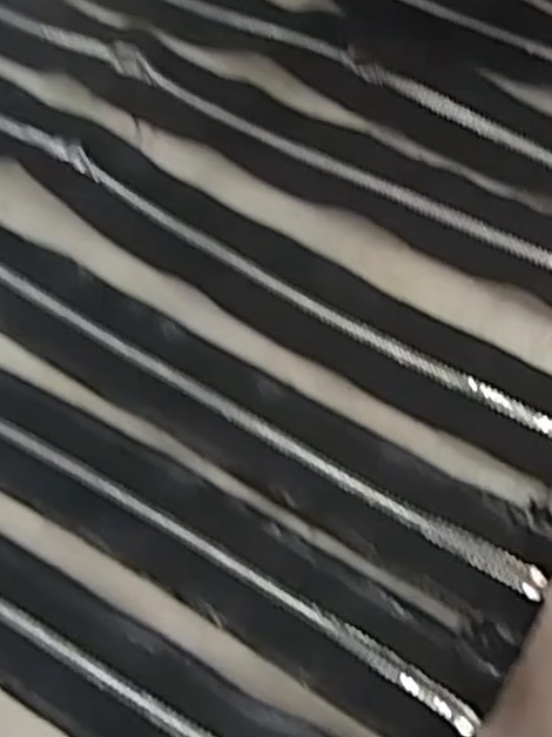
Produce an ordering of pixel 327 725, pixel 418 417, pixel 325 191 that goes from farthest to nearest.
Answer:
pixel 325 191
pixel 418 417
pixel 327 725

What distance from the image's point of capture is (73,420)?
0.256 meters

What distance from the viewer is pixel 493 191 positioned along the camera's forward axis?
270 millimetres

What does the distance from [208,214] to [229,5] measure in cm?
8.6

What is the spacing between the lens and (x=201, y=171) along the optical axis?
28.1 cm

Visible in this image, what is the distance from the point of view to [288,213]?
0.903 feet

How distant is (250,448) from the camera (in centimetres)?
24.9

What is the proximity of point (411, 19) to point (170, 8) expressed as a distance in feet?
0.290

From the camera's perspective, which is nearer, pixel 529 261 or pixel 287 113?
pixel 529 261

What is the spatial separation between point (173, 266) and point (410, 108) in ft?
0.313

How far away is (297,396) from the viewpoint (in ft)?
0.832

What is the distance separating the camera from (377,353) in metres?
0.256

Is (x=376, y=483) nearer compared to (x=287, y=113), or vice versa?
(x=376, y=483)

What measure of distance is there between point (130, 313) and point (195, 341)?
0.076ft

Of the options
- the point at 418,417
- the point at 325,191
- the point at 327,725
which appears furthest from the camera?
the point at 325,191

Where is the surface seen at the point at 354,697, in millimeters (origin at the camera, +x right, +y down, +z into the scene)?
(20, 81, 222)

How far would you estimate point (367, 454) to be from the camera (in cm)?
24.5

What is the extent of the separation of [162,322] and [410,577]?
0.104 metres

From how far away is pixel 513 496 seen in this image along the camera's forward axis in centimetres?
23.8

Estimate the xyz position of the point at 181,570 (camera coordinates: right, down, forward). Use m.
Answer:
(-0.025, 0.054, 0.239)

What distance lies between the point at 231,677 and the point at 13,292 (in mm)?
130

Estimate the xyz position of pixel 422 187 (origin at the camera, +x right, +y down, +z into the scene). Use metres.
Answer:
(0.048, -0.059, 0.273)

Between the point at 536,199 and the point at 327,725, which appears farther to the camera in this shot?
the point at 536,199
